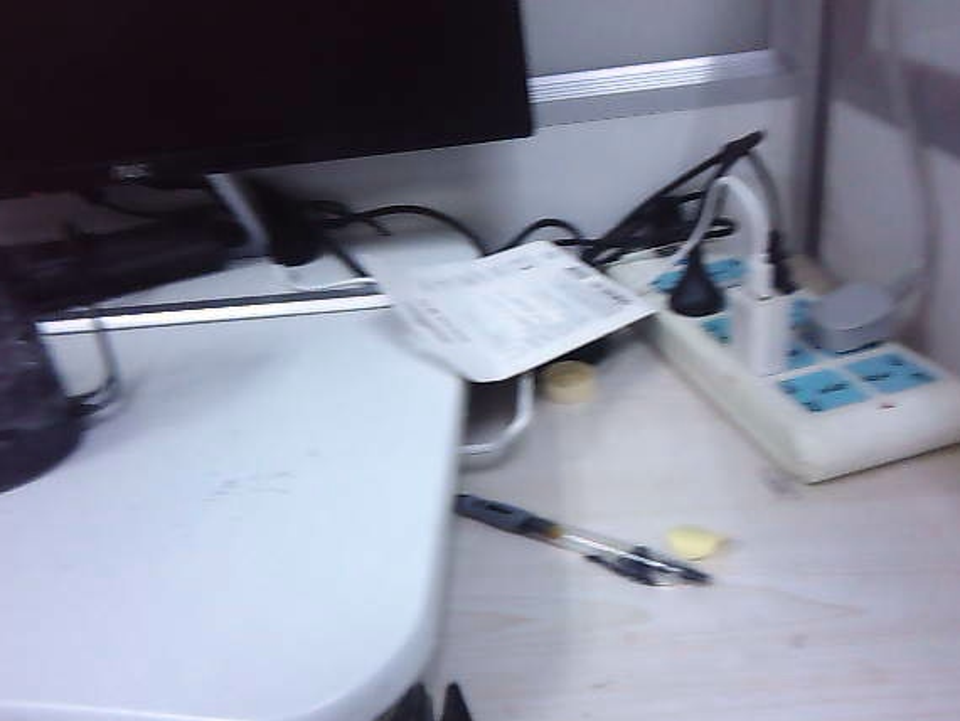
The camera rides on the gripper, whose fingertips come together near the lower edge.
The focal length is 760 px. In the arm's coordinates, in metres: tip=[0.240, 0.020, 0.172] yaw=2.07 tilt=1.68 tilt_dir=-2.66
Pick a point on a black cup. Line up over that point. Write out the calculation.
Black cup: at (9, 395)
Spot straight below the gripper: below the image
Gap right in the image ≈ -0.233 m
Gap up in the image ≈ 0.248 m
Image right, in the arm's axes = (cos(yaw), sin(yaw)) = (cos(2.07), sin(2.07)) = (-0.479, 0.878)
Image up, in the arm's axes = (-sin(yaw), cos(yaw)) = (-0.878, -0.479)
Move = gap right · image right + gap up · image up = -0.233 · (-0.479, 0.878) + 0.248 · (-0.878, -0.479) = (-0.106, -0.323) m
Target = tip + move = (0.240, 0.020) + (-0.106, -0.323) = (0.134, -0.303) m
Length of the move = √((-0.106)² + (-0.323)²) = 0.340 m
Already lined up (within 0.02 m)? 0.340 ≥ 0.02, so no
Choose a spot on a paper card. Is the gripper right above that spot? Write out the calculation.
Paper card: at (516, 309)
Spot straight below the gripper: below the image
Gap right in the image ≈ -0.002 m
Gap up in the image ≈ 0.369 m
Image right, in the arm's axes = (cos(yaw), sin(yaw)) = (cos(2.07), sin(2.07)) = (-0.479, 0.878)
Image up, in the arm's axes = (-sin(yaw), cos(yaw)) = (-0.878, -0.479)
Move = gap right · image right + gap up · image up = -0.002 · (-0.479, 0.878) + 0.369 · (-0.878, -0.479) = (-0.323, -0.179) m
Target = tip + move = (0.240, 0.020) + (-0.323, -0.179) = (-0.083, -0.159) m
Length of the move = √((-0.323)² + (-0.179)²) = 0.369 m
Lined up (within 0.02 m)? 0.369 ≥ 0.02, so no
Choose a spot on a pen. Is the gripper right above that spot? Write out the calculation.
Pen: at (573, 539)
Spot straight below the gripper: below the image
Gap right in the image ≈ 0.018 m
Gap up in the image ≈ 0.235 m
Image right, in the arm's axes = (cos(yaw), sin(yaw)) = (cos(2.07), sin(2.07)) = (-0.479, 0.878)
Image up, in the arm's axes = (-sin(yaw), cos(yaw)) = (-0.878, -0.479)
Move = gap right · image right + gap up · image up = 0.018 · (-0.479, 0.878) + 0.235 · (-0.878, -0.479) = (-0.215, -0.097) m
Target = tip + move = (0.240, 0.020) + (-0.215, -0.097) = (0.025, -0.077) m
Length of the move = √((-0.215)² + (-0.097)²) = 0.236 m
Lined up (within 0.02 m)? 0.236 ≥ 0.02, so no
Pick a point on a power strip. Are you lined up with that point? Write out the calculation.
Power strip: at (819, 368)
Spot straight below the gripper: below the image
Gap right in the image ≈ 0.162 m
Gap up in the image ≈ 0.323 m
Image right, in the arm's axes = (cos(yaw), sin(yaw)) = (cos(2.07), sin(2.07)) = (-0.479, 0.878)
Image up, in the arm's axes = (-sin(yaw), cos(yaw)) = (-0.878, -0.479)
Move = gap right · image right + gap up · image up = 0.162 · (-0.479, 0.878) + 0.323 · (-0.878, -0.479) = (-0.361, -0.012) m
Target = tip + move = (0.240, 0.020) + (-0.361, -0.012) = (-0.121, 0.008) m
Length of the move = √((-0.361)² + (-0.012)²) = 0.361 m
Lined up (within 0.02 m)? 0.361 ≥ 0.02, so no
